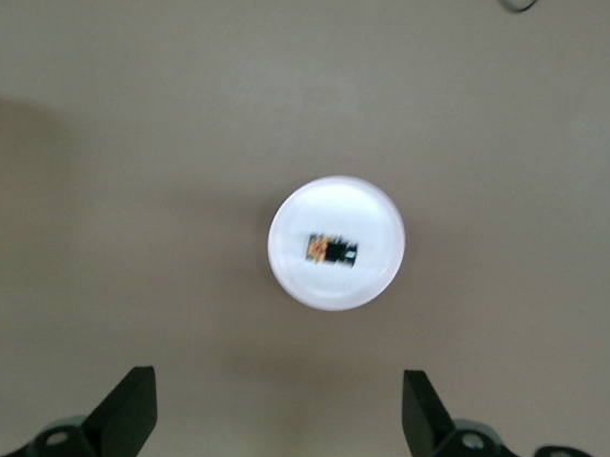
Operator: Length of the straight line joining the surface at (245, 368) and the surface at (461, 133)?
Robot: 45.5 centimeters
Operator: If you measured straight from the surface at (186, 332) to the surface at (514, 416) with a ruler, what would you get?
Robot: It comes to 51.7 centimeters.
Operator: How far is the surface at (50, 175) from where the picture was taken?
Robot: Close to 57.4 centimeters.
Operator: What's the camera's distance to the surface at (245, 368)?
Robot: The depth is 63.0 centimeters.
